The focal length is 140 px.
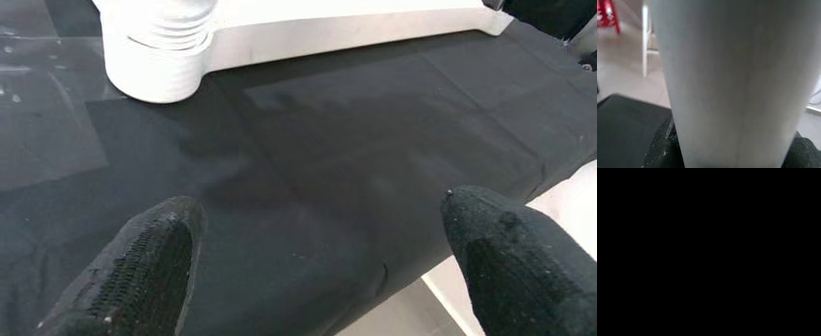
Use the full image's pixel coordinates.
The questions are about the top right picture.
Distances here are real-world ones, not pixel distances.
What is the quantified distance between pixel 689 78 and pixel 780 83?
2.8cm

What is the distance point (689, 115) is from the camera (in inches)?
2.17

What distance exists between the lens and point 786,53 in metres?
0.040

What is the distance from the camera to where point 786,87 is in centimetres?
4.5

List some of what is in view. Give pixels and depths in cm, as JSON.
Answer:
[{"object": "leg", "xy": [733, 80], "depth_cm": 4.3}]

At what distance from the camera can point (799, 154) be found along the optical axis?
6.1 cm

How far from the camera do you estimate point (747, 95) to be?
1.76 inches

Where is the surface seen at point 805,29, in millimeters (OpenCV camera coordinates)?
(26, -15, 38)

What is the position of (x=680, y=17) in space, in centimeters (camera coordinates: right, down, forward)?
(-0.7, -1.8, 3.9)

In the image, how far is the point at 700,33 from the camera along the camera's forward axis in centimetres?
3.9

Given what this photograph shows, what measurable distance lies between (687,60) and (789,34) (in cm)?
2.9

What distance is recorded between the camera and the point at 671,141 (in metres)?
0.061

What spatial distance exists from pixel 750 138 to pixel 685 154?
2.9 cm

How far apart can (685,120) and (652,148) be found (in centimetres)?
1.8

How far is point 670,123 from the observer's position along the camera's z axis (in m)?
0.069
